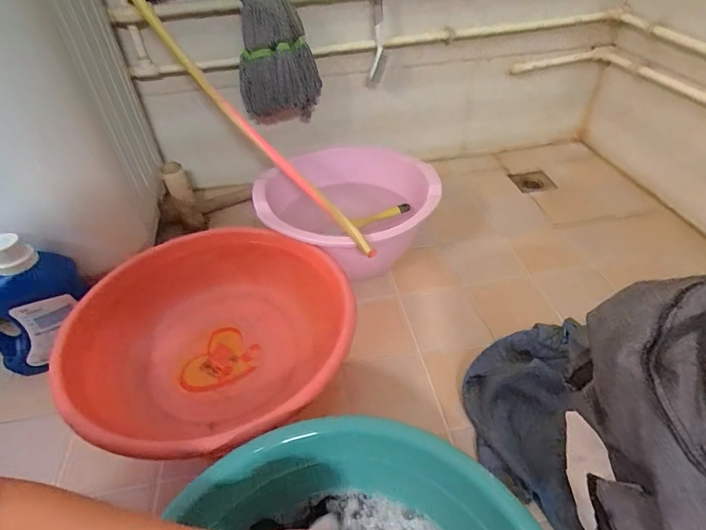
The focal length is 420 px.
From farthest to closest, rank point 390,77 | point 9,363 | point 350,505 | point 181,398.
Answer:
point 390,77
point 9,363
point 181,398
point 350,505

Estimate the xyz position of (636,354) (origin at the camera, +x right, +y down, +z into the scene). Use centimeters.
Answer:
(24.9, 7.9, 37.2)

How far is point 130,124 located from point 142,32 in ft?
0.643

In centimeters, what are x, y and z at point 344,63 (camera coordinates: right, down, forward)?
(-2.2, -51.1, 107.1)

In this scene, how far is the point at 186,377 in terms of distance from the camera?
69.4 cm

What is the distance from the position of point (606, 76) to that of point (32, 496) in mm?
1543

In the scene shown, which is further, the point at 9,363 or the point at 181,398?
the point at 9,363

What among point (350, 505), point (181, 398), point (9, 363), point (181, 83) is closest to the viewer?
point (350, 505)

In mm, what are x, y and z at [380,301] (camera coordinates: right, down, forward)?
(60, 79, 922)

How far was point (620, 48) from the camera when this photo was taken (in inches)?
46.50

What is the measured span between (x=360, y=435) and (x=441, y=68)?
1.032 metres

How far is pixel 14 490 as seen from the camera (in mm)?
309

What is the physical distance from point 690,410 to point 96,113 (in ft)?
3.239

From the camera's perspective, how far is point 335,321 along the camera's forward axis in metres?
0.749

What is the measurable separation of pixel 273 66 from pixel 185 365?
2.148 ft

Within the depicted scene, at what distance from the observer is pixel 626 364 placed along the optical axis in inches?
14.55

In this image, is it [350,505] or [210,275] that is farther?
[210,275]

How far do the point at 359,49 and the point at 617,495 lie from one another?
102.2 cm

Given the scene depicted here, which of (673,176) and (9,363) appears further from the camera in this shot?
(673,176)

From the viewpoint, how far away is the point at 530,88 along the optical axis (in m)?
1.270

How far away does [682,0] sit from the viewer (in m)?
1.072

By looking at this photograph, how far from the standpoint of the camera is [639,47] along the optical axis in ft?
3.823

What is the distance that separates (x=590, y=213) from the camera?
3.687ft
